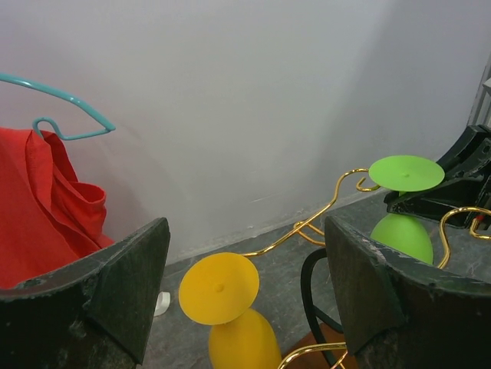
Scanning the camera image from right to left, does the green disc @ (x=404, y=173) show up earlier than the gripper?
yes
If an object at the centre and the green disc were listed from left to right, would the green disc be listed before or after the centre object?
after
